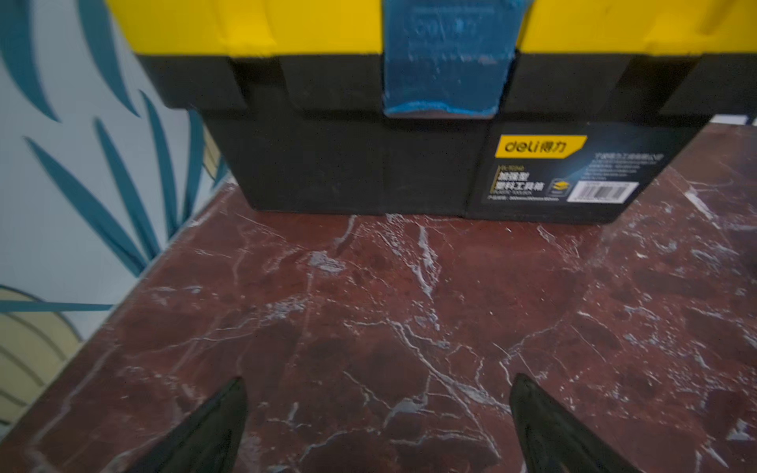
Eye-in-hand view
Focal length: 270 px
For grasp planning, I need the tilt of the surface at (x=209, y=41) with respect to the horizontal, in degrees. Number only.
85

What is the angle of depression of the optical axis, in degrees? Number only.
49

